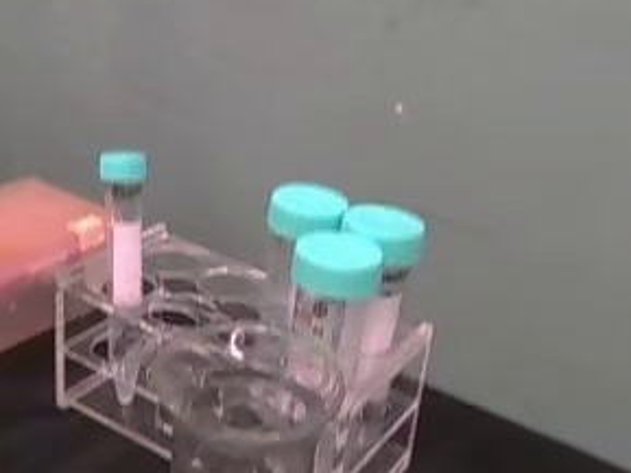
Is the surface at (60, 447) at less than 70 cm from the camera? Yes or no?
yes
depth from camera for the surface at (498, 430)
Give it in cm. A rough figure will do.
I'd say 44 cm.
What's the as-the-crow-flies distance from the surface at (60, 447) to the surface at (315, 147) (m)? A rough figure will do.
About 0.46 m.
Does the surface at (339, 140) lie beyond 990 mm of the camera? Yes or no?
no
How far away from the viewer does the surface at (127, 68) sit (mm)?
Estimated at 877 mm.
